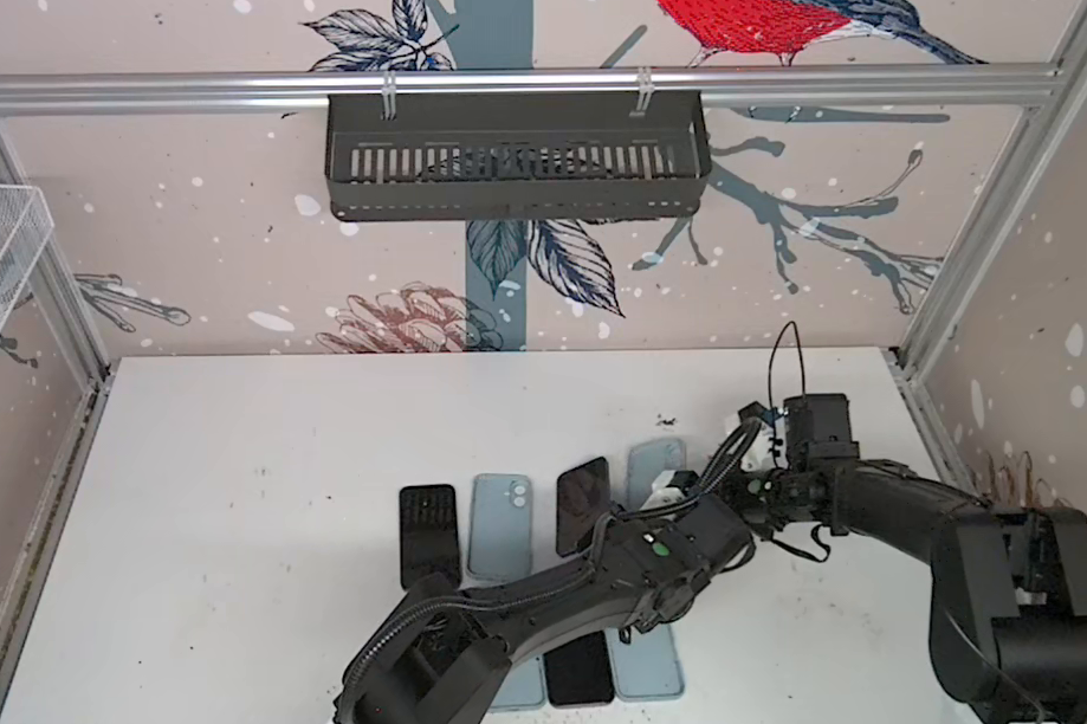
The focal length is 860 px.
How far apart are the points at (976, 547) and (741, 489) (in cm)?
36.6
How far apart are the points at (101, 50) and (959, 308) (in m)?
1.143
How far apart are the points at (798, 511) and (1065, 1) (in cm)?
62.2
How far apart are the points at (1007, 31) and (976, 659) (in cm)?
75.4
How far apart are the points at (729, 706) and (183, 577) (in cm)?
63.3
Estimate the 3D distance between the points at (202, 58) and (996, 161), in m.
0.950
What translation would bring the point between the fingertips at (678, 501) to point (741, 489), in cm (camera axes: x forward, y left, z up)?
-9.9, -4.2, 2.0
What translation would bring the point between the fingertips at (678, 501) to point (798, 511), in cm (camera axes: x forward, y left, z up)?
-19.8, -6.6, 0.5
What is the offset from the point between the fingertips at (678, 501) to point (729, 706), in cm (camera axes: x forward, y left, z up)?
-11.5, -2.5, -20.9
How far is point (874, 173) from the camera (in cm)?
107.9
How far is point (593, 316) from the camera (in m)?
1.245
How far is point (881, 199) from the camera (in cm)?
110.7
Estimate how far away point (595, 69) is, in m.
0.983
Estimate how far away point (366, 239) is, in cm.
115.1
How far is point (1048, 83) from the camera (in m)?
0.953
